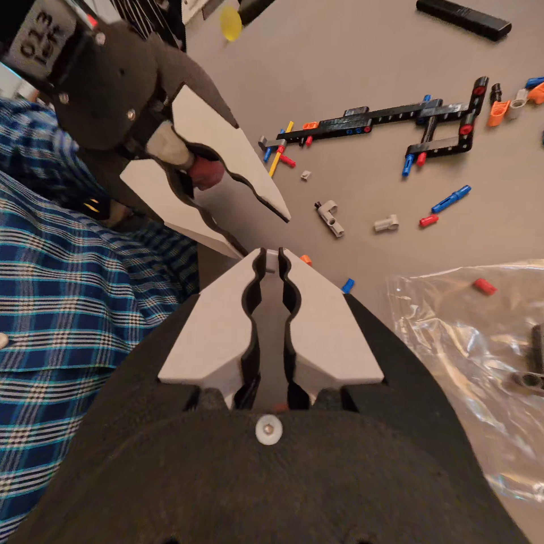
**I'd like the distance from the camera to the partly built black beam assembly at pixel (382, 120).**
19.9 centimetres

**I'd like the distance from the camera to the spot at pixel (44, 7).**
10.7 centimetres

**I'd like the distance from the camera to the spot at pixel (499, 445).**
10.8 centimetres

